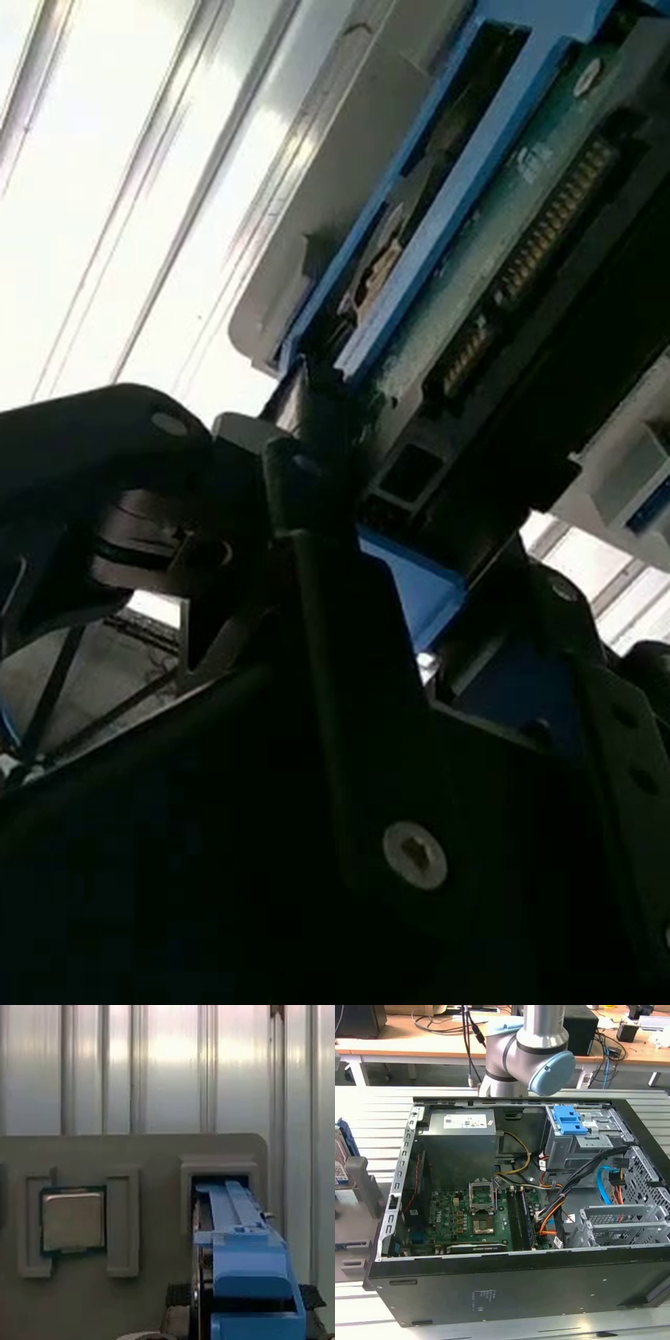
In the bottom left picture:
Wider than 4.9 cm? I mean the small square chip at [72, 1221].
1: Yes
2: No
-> 2
